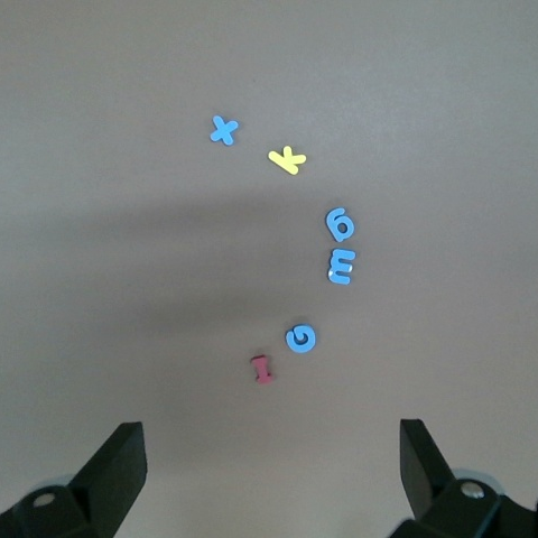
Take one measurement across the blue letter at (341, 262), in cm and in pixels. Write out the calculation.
Actual size ≈ 3.5 cm
Edge pixels: (337, 282), (344, 250)
Size in pixels = sqrt((344 - 337)^2 + (282 - 250)^2) = 33 px
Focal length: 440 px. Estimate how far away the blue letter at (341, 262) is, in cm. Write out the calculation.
Depth = focal length * actual size / size in pixels = 440 * 3.5 / 33 = 46.7 cm
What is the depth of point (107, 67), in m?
0.411
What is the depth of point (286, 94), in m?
0.421
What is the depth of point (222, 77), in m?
0.416
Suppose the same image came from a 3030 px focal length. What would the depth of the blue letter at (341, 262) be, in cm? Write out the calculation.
Depth = focal length * actual size / size in pixels = 3030 * 3.5 / 33 = 321.4 cm
